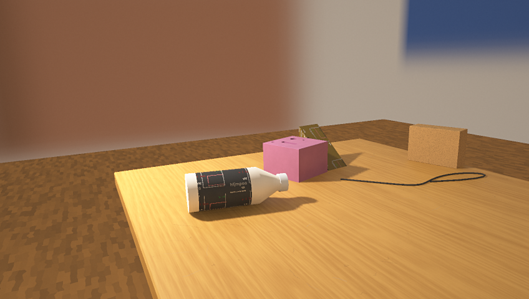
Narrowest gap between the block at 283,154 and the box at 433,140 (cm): 21
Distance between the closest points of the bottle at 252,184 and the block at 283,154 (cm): 8
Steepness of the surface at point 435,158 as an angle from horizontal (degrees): 90
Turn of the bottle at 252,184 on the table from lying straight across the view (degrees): 16
